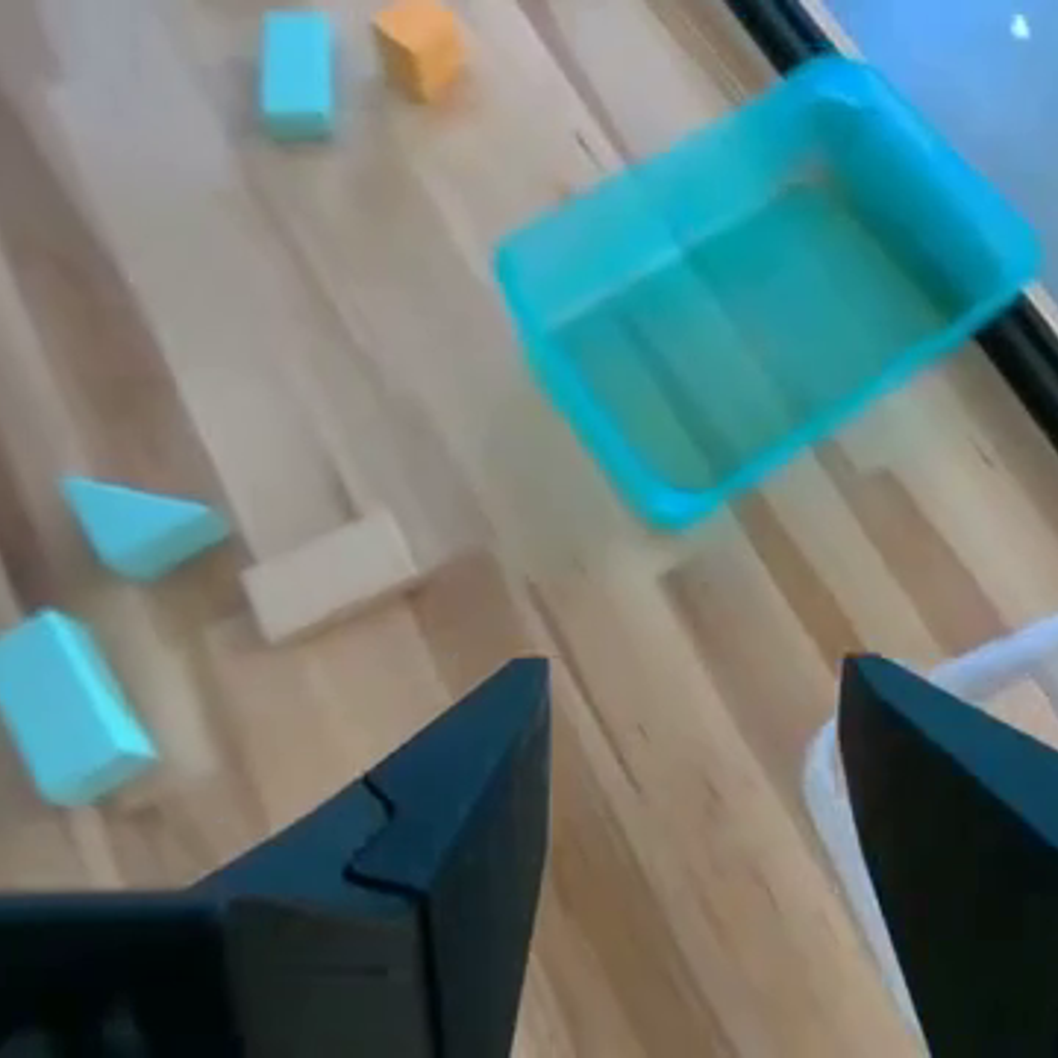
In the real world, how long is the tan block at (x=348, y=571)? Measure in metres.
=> I'd put the tan block at (x=348, y=571) at 0.061 m.
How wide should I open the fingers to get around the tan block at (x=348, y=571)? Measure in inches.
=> About 1.2 in across.
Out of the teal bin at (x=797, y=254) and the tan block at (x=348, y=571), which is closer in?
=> The tan block, by the look of it.
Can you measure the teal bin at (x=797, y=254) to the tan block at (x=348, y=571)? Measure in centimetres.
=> That's roughly 24.5 cm.
